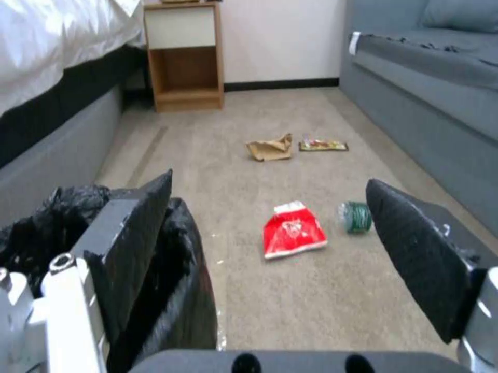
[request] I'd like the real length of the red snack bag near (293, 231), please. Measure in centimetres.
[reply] 15.1 cm.
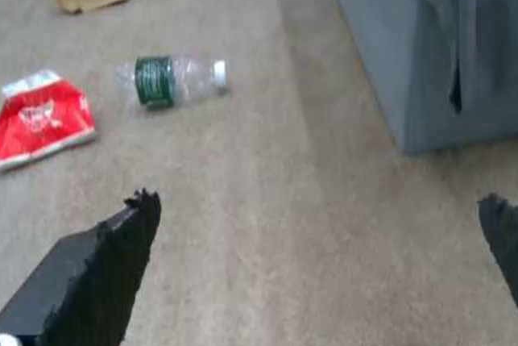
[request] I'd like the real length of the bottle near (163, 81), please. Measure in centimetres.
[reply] 17.1 cm.
